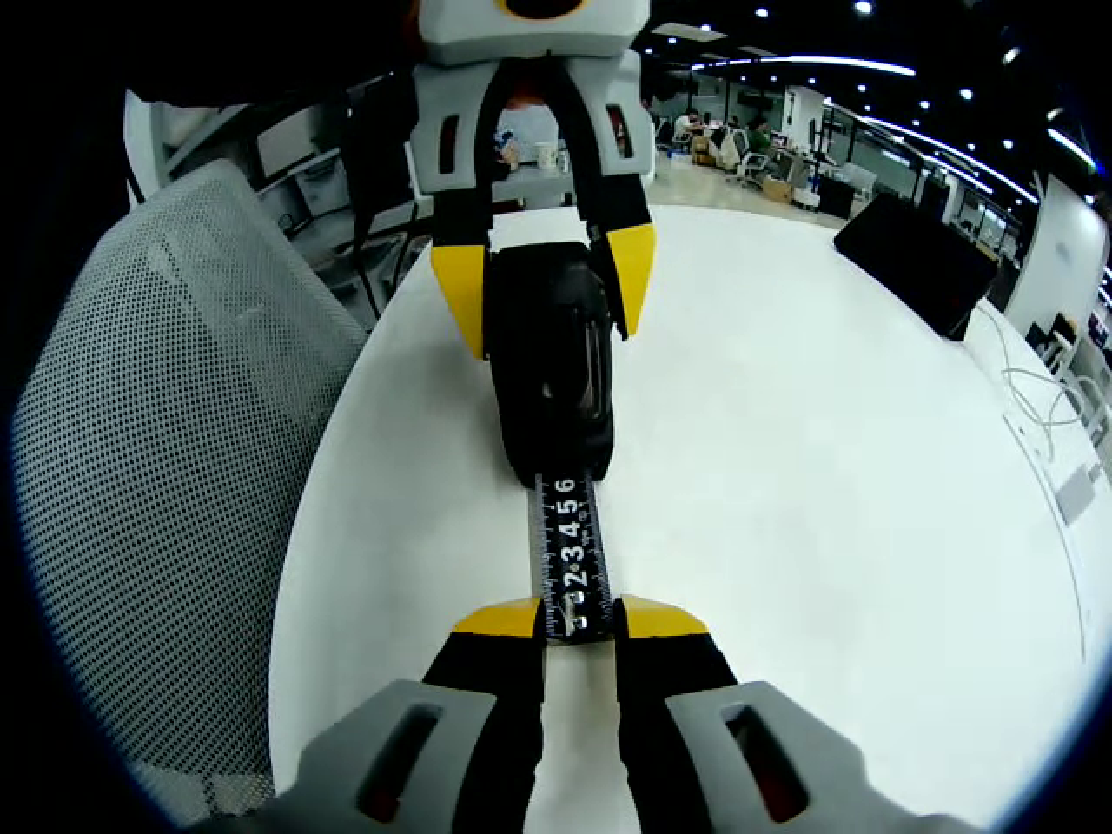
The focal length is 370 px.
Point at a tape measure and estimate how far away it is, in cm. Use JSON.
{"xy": [574, 563], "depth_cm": 12.3}
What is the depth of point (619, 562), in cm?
13.5
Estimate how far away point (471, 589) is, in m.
0.129
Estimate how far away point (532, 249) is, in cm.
12.8
